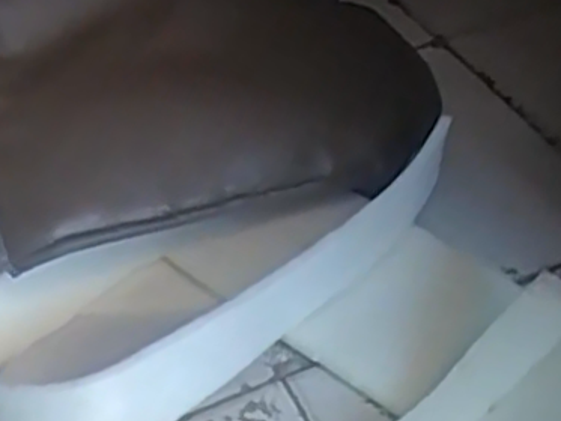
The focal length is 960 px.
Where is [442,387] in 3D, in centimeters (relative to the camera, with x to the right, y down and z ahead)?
(9.8, 10.7, 57.1)

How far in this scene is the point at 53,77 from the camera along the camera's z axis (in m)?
0.696

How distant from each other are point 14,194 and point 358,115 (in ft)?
0.895

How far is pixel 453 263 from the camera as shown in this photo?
2.206ft

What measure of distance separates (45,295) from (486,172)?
1.175ft

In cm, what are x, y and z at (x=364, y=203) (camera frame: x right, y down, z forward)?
(5.7, -0.5, 65.0)

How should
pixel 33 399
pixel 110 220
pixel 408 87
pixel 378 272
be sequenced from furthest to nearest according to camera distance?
pixel 408 87 > pixel 378 272 > pixel 110 220 > pixel 33 399

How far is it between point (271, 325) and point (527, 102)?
343 millimetres

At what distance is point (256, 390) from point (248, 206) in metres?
0.124

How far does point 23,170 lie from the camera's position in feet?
2.047

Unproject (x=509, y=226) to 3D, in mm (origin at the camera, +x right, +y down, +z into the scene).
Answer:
(172, 12, 712)

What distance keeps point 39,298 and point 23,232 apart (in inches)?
2.01

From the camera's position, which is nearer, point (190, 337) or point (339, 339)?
point (190, 337)

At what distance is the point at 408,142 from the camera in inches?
27.52

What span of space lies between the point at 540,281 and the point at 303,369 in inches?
6.42

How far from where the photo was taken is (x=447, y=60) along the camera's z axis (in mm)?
864

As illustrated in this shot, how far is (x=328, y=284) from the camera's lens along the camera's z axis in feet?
2.082

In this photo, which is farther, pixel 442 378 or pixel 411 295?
pixel 411 295

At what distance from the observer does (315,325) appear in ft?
2.087

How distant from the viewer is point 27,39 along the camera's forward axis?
71.1 centimetres

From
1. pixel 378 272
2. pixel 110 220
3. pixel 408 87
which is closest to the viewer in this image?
pixel 110 220

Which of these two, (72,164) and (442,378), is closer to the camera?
(442,378)

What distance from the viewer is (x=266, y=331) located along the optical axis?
23.78 inches
